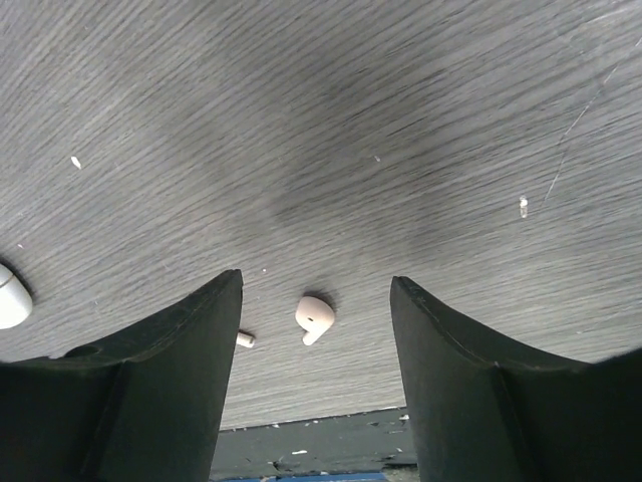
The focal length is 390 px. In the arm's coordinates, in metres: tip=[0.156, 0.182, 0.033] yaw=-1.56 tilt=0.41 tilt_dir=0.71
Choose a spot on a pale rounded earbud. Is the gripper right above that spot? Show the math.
Pale rounded earbud: at (315, 316)
Going straight down, the gripper lands at: (330, 255)
Error right in the image ≈ -0.004 m
Error up in the image ≈ -0.030 m
Image right, in the arm's axes = (cos(yaw), sin(yaw)) = (cos(-1.56), sin(-1.56)) = (0.011, -1.000)
Image up, in the arm's axes = (-sin(yaw), cos(yaw)) = (1.000, 0.011)
Move = error right × image right + error up × image up = -0.004 × (0.011, -1.000) + (-0.030) × (1.000, 0.011) = (-0.030, 0.004) m
Target = tip + move = (0.156, 0.182) + (-0.030, 0.004) = (0.126, 0.186) m
Length of the move = √((-0.030)² + 0.004²) = 0.030 m
Lined up (within 0.02 m)? 0.030 ≥ 0.02, so no
